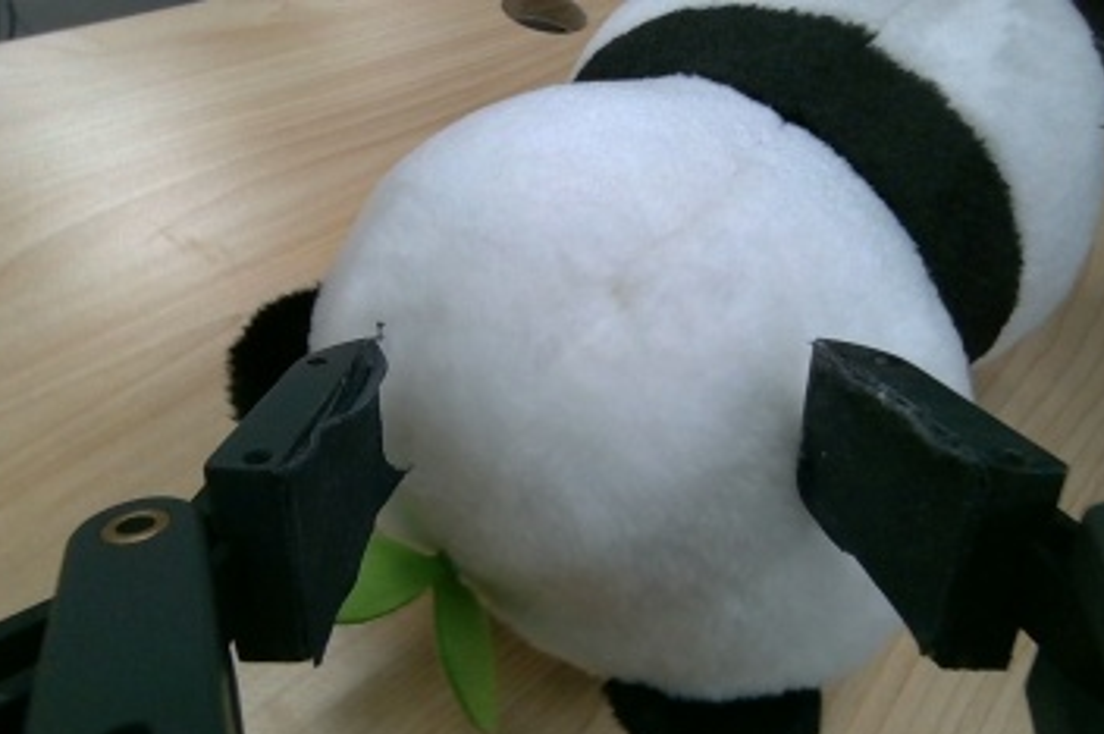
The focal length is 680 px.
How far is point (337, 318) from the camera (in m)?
0.14
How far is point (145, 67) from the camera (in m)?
0.29
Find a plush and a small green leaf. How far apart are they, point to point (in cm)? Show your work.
Plush: pixel (804, 170), depth ≈ 13.1 cm
Small green leaf: pixel (462, 616), depth ≈ 13.6 cm
Offset in the image plane ≈ 11.0 cm
Depth offset = 13.6 − 13.1 = 0.5 cm
Total distance = √(offset in the image plane² + depth offset²) = √(11.0² + 0.5²) = 11.0 cm
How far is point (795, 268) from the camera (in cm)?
11.4
